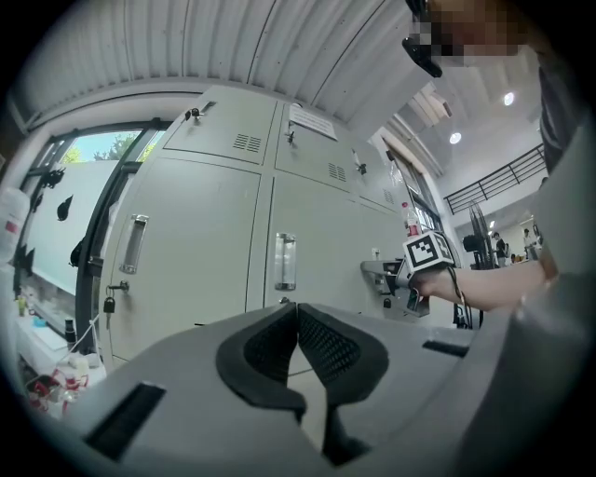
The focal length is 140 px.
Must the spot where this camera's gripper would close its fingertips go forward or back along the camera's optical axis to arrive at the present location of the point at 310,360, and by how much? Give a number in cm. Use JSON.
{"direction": "back", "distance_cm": 2.7}

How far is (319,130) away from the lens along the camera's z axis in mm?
486

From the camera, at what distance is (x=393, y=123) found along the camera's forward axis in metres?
2.950

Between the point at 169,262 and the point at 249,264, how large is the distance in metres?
0.143

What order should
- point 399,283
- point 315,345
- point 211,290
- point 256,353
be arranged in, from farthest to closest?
point 399,283, point 211,290, point 315,345, point 256,353

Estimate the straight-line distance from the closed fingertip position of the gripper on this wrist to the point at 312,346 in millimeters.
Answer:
36

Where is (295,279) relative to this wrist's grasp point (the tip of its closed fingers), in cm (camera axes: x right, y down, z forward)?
(-1.2, 3.4, 15.9)

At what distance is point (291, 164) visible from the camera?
366mm

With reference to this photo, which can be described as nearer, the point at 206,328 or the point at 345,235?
the point at 206,328

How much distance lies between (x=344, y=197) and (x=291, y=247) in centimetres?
24.4

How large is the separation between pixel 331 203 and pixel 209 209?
0.296 meters

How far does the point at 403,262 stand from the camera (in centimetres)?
24.0

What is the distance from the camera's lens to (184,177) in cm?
23.8

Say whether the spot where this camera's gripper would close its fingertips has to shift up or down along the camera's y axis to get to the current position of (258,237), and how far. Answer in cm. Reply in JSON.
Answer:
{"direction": "up", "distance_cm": 5.0}

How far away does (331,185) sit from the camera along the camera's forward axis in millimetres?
405

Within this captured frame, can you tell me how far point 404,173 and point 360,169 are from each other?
4241mm

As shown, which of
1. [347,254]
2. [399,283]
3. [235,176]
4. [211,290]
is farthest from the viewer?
[347,254]

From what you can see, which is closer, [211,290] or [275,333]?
[275,333]

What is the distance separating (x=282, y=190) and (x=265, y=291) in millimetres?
225

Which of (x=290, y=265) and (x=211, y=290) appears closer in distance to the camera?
(x=211, y=290)

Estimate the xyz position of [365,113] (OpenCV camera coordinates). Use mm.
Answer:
(758, -1374, 1188)

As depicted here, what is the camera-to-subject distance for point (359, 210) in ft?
1.391

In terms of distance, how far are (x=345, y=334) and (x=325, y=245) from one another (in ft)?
0.879

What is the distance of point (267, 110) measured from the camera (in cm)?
41.3

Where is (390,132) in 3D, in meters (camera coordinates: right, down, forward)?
(2.726, -3.028, 3.139)

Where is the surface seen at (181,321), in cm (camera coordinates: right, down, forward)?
(-19.0, 14.1, 16.8)

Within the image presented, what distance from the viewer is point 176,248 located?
20.0 cm
